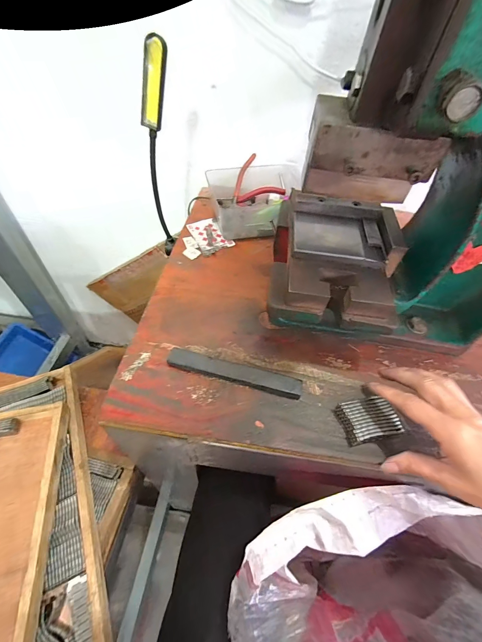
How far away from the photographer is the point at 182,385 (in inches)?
12.67

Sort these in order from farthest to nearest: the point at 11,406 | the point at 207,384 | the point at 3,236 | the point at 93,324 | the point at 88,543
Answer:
1. the point at 93,324
2. the point at 3,236
3. the point at 11,406
4. the point at 88,543
5. the point at 207,384

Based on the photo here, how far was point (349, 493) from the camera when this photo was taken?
1.040 ft

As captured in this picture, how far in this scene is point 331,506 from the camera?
30.8cm

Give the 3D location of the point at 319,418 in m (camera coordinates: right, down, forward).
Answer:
(0.083, 0.104, 0.306)

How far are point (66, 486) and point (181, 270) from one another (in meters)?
0.346

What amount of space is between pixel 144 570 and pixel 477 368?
77.8 cm

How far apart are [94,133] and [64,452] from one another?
2.422 ft

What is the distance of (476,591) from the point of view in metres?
0.344

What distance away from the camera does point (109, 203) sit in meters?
0.821

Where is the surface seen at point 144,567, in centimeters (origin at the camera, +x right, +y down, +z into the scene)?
(-21.9, 56.1, 65.8)

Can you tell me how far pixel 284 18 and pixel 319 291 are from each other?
42.0cm

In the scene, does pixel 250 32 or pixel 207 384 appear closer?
pixel 207 384

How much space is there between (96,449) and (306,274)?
0.436 m

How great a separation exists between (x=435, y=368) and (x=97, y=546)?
1.574 ft

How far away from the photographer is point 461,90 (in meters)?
0.148

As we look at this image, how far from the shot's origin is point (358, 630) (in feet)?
1.398

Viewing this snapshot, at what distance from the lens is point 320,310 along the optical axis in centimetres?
29.3

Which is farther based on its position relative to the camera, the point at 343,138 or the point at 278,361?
the point at 278,361

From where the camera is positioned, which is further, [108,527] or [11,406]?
[11,406]

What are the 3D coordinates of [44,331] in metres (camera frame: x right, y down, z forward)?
(-0.710, 0.039, 1.044)

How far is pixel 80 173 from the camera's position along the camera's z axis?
0.760 m

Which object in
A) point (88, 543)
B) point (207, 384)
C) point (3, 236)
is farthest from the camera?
point (3, 236)
